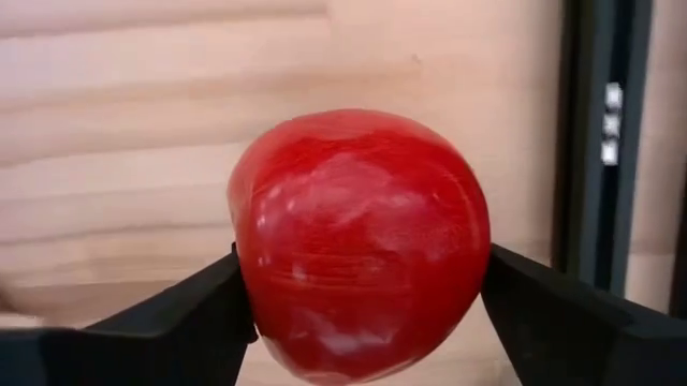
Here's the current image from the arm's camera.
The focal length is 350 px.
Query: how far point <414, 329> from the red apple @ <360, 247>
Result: 2.4 cm
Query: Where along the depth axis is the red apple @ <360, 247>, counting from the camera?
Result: 7.5 cm
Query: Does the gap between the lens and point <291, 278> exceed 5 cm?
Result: yes
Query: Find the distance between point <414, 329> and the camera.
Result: 7.9 cm
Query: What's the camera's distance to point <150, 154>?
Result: 15.6 cm
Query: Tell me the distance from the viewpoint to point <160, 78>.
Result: 15.0 cm
